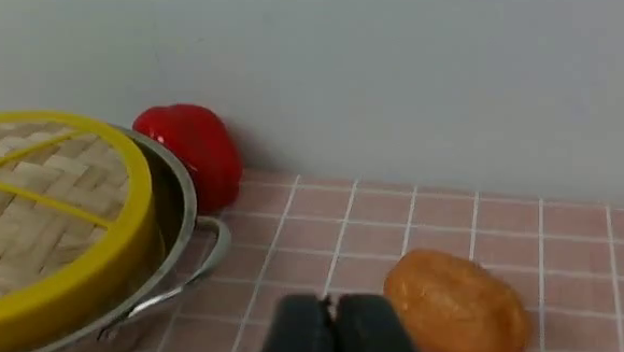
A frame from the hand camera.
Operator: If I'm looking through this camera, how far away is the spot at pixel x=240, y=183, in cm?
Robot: ~79 cm.
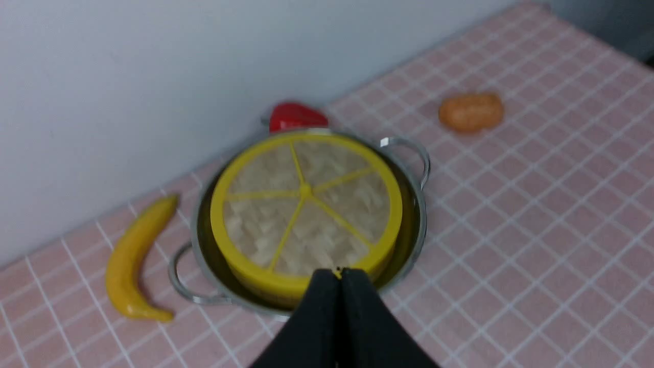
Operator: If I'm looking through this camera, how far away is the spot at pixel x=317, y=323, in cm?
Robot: ~9 cm.
